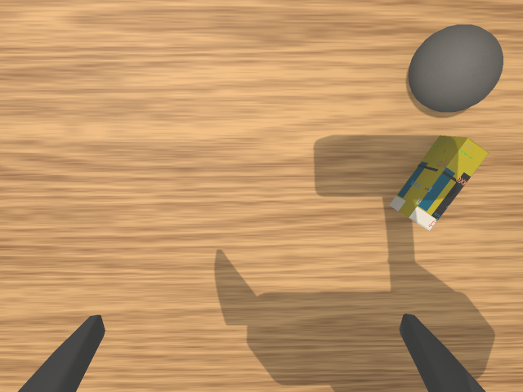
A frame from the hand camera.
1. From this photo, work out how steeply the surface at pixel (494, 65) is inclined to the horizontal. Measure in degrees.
Around 25°.
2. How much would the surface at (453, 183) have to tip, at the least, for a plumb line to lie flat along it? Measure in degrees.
Around 90°.
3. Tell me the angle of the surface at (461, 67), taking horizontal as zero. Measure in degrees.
Around 23°.
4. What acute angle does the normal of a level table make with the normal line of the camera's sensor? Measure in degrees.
Around 13°.
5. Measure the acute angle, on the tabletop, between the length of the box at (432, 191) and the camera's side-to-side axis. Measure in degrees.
Around 58°.
